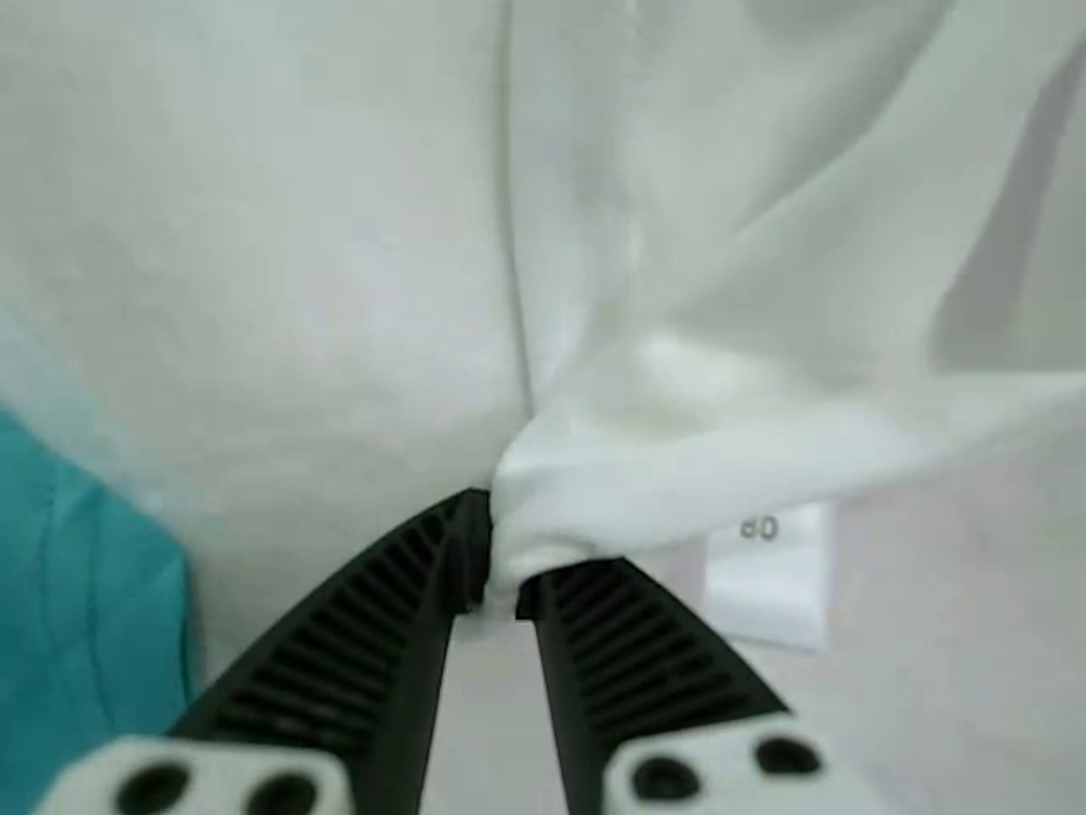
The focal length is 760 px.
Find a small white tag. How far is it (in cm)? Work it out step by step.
Location: (767, 564)
Endpoints: (763, 640), (771, 514)
Size in the image = √((771 − 763)² + (640 − 514)²) = 126 px
Physical size ≈ 2.1 cm
Depth = focal length × physical size ÷ size in the image = 760 × 2.1 ÷ 126 = 12.7 cm
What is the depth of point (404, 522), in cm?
12.3
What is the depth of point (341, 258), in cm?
11.4
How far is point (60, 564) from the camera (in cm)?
12.4
